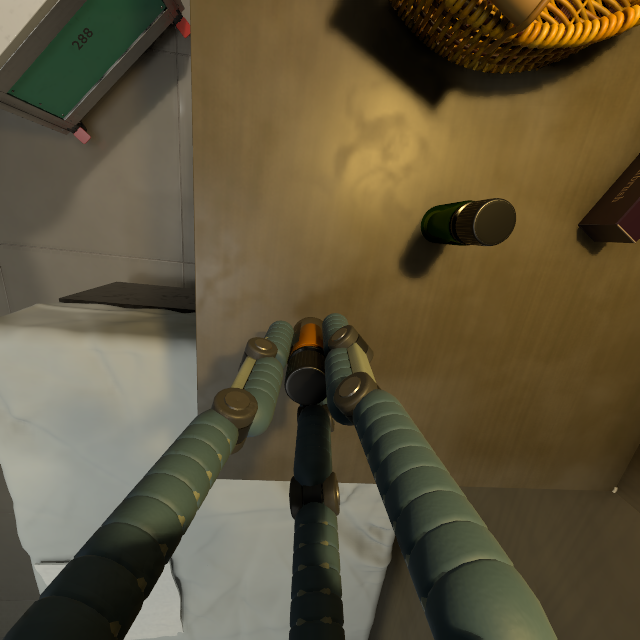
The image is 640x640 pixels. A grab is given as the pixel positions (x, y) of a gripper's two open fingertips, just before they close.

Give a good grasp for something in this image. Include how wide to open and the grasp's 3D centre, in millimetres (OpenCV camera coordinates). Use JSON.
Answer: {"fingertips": [[455, 262], [464, 180]], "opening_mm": 45, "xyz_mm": [81, -56, 166]}

